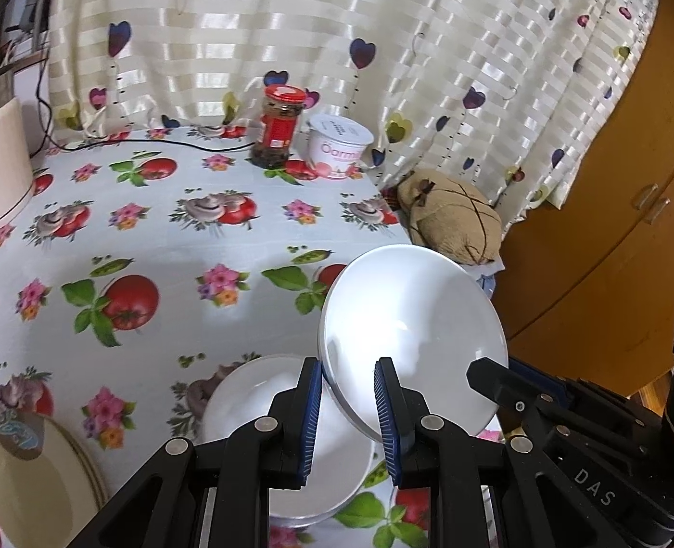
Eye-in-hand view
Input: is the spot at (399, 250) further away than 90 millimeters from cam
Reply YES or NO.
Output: YES
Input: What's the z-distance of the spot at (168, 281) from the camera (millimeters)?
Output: I'd say 277 millimeters.
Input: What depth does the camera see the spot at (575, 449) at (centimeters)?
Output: Around 6.2 centimeters.
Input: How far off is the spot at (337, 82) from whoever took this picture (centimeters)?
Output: Approximately 50.2 centimeters.
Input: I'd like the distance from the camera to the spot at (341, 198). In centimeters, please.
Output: The spot at (341, 198) sits about 46.8 centimeters away.
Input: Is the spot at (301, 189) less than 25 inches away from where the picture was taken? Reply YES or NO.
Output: YES
